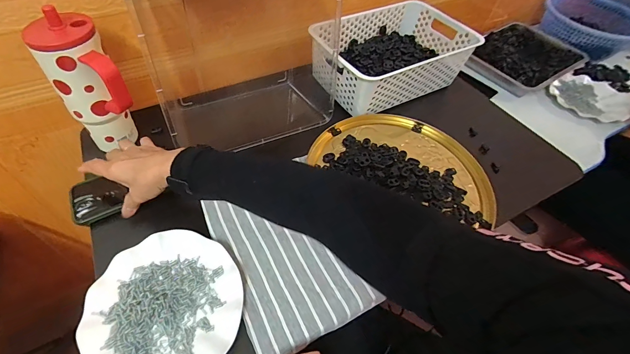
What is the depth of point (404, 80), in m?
0.610
